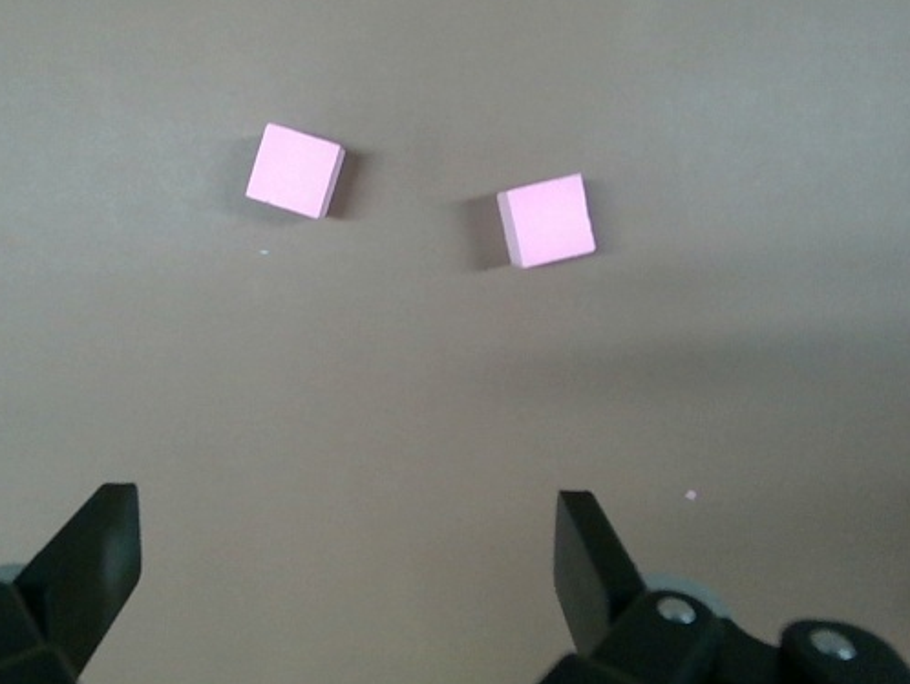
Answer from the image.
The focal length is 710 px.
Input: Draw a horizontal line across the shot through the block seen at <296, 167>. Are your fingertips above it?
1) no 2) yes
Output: 1
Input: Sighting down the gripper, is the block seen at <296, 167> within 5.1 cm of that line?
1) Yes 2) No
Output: 2
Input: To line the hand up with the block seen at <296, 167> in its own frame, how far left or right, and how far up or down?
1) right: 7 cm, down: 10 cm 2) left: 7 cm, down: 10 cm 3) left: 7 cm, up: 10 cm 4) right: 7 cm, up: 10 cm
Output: 3
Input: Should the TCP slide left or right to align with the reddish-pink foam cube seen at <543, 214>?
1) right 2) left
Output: 1
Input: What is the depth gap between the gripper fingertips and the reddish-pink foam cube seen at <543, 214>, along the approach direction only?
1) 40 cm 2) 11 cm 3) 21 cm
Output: 1
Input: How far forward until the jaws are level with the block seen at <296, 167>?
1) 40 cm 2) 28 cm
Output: 1
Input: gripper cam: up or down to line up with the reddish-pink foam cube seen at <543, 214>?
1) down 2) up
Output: 2
